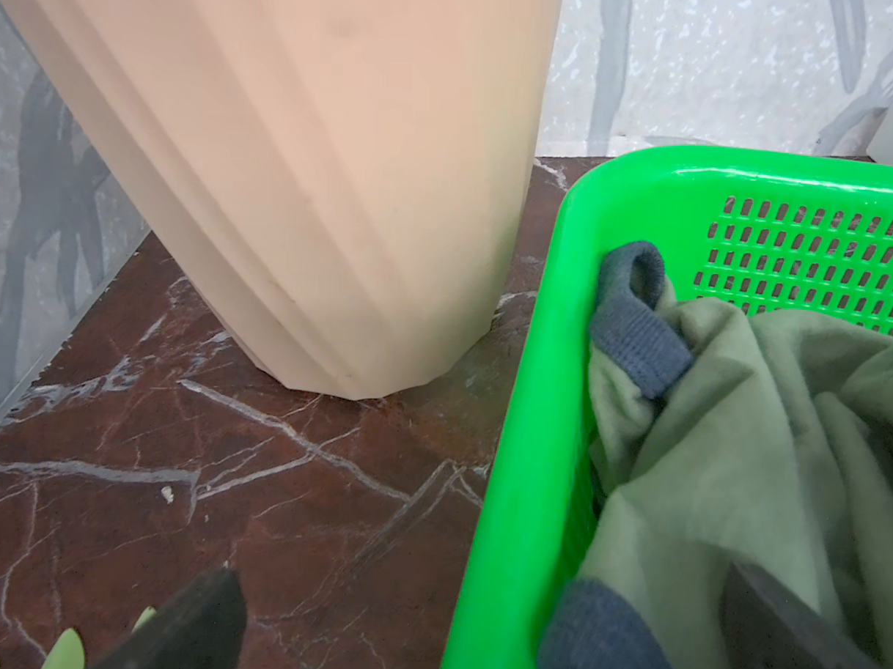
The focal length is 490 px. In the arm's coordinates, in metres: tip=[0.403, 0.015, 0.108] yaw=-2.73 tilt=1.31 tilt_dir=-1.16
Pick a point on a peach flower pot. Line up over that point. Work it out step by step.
Peach flower pot: at (300, 85)
Spot straight below the gripper: (482, 599)
Offset right in the image ≈ -0.045 m
Offset up in the image ≈ 0.094 m
Image right, in the arm's axes = (cos(yaw), sin(yaw)) = (cos(-2.73), sin(-2.73)) = (-0.916, -0.400)
Image up, in the arm's axes = (-sin(yaw), cos(yaw)) = (0.400, -0.916)
Move = offset right · image right + offset up · image up = -0.045 · (-0.916, -0.400) + 0.094 · (0.400, -0.916) = (0.079, -0.068) m
Target = tip + move = (0.403, 0.015) + (0.079, -0.068) = (0.482, -0.053) m
Length of the move = √(0.079² + (-0.068)²) = 0.104 m
Lined up before the move (within 0.02 m)? 0.104 ≥ 0.02, so no
